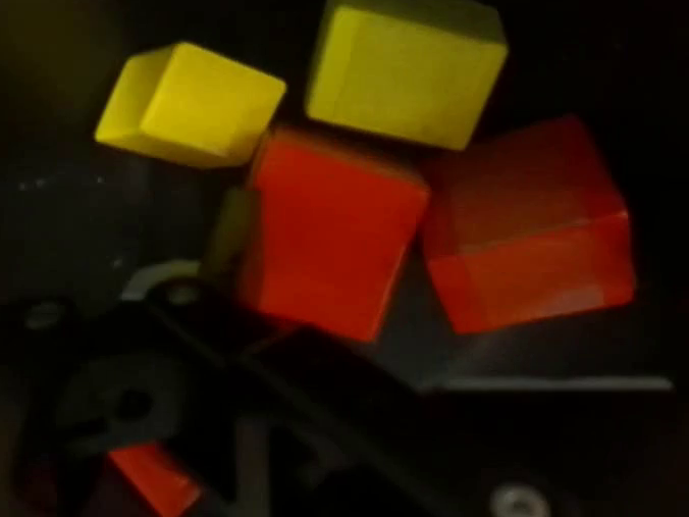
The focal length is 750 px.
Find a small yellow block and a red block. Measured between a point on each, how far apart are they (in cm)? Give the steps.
Small yellow block: pixel (192, 105), depth ≈ 14.5 cm
Red block: pixel (526, 219), depth ≈ 15.5 cm
Difference across the image ≈ 7.1 cm
Depth difference = 15.5 − 14.5 = 1.0 cm
Straight-line distance = √(difference across the image² + depth difference²) = √(7.1² + 1.0²) = 7.2 cm
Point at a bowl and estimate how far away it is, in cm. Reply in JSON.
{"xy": [14, 212], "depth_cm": 15.1}
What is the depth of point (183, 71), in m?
0.142
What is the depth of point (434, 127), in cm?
15.6
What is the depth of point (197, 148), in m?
0.149
